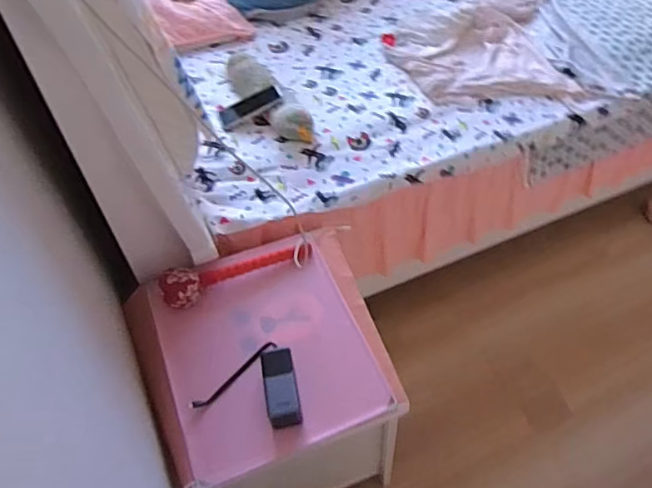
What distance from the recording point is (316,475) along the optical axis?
3.615 ft

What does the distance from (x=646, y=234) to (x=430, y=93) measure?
945mm

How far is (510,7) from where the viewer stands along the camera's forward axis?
1568 millimetres

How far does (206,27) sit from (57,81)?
2.720 feet

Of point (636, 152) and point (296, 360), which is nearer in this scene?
point (296, 360)

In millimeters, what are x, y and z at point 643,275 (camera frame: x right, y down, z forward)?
(1017, 102, 1558)

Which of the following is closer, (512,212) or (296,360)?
(296,360)

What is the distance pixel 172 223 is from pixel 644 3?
160.2 centimetres

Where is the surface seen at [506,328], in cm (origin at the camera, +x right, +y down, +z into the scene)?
(53.5, 25.2, 147.2)

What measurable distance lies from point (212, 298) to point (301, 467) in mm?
408

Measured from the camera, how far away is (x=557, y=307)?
4.952 feet

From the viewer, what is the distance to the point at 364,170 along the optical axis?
121.3 cm

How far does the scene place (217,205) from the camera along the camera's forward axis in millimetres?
1132

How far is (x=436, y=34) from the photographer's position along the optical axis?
4.992ft

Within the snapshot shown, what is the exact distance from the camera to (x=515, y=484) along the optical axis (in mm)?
1148

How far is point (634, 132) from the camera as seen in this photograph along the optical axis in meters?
1.417

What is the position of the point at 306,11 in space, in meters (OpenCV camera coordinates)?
(-0.045, -0.691, 1.650)

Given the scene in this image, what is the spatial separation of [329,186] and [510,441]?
0.778 meters

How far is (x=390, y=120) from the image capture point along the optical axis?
1314 mm

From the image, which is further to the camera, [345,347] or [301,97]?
[301,97]

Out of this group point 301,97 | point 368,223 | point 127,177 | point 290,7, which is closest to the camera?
point 127,177

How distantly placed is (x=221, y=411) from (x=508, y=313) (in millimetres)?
963

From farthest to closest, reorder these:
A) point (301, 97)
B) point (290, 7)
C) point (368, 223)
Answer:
1. point (290, 7)
2. point (301, 97)
3. point (368, 223)
